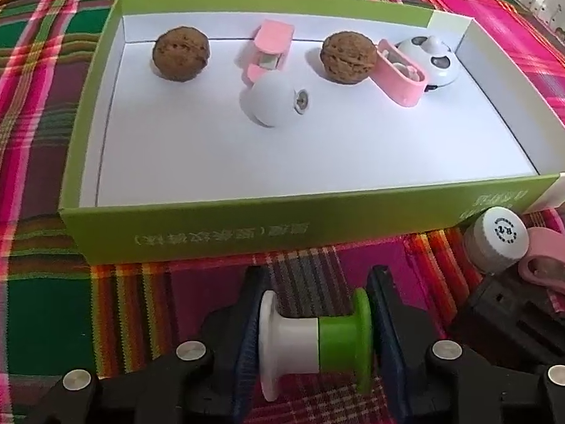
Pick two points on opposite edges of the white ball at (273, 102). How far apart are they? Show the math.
Real size ≈ 2.4 cm
Edges: (258, 121), (291, 82)
Apparent size = sqrt((291 - 258)^2 + (121 - 82)^2) = 51 px
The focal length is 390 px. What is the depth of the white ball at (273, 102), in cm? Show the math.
Distance = focal length * real size / apparent size = 390 * 2.4 / 51 = 18.4 cm
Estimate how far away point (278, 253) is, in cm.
14.5
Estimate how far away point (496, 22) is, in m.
0.361
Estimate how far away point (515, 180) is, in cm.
14.8
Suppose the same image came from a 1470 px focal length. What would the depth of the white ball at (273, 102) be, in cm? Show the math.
Distance = focal length * real size / apparent size = 1470 * 2.4 / 51 = 69.2 cm
